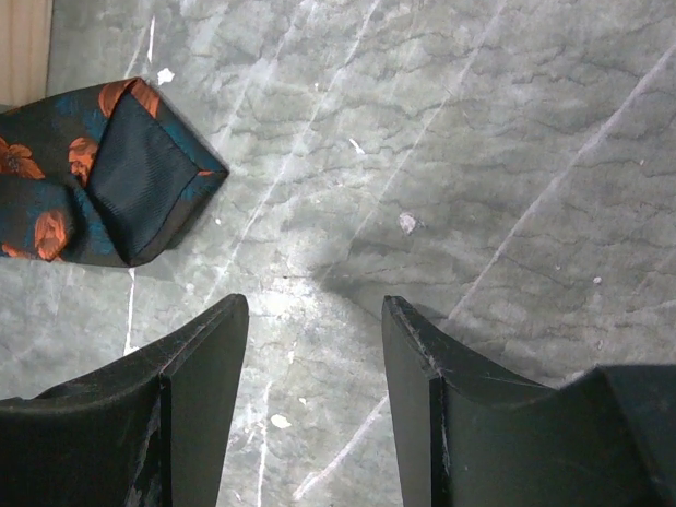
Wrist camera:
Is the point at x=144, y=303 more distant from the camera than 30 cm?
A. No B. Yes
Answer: A. No
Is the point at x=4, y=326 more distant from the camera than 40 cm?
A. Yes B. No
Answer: B. No
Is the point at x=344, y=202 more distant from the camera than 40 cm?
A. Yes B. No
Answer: B. No
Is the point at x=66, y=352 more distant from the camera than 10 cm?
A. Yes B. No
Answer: A. Yes
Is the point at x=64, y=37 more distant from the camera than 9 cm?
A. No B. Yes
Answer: B. Yes
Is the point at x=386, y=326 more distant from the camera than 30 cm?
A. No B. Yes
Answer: A. No
